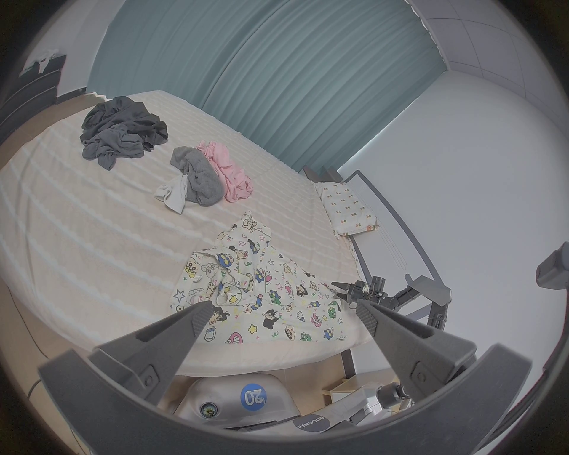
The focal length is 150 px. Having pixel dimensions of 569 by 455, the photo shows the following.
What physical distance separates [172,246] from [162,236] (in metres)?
0.038

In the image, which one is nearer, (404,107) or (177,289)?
(177,289)

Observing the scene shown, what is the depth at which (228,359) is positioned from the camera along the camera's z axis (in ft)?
0.865

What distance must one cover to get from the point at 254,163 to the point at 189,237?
704 millimetres

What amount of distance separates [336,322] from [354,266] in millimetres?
569

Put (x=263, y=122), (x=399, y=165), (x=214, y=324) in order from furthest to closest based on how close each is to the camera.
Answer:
1. (x=263, y=122)
2. (x=399, y=165)
3. (x=214, y=324)

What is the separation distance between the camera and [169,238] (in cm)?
33.7

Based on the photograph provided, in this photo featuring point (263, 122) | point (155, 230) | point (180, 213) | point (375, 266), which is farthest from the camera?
point (263, 122)

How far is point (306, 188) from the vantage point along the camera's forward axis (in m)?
1.289

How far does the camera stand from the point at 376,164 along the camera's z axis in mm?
1391

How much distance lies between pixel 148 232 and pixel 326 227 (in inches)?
39.10

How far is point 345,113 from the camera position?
4.393 ft

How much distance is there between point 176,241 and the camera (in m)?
0.344

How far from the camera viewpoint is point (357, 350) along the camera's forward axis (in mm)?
882

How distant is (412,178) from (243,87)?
1.702m

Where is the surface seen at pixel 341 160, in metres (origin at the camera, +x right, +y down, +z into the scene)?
(0.725, -0.833, 1.757)

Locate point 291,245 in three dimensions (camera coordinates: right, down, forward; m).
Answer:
(0.033, 0.080, 0.666)

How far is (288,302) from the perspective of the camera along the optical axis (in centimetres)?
46.2

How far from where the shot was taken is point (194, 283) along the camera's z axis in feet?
1.038

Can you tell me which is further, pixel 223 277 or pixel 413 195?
pixel 413 195

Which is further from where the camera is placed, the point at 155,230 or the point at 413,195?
the point at 413,195

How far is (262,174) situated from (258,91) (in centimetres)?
97.0

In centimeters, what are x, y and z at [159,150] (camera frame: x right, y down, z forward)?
(-49.1, -30.5, 46.3)
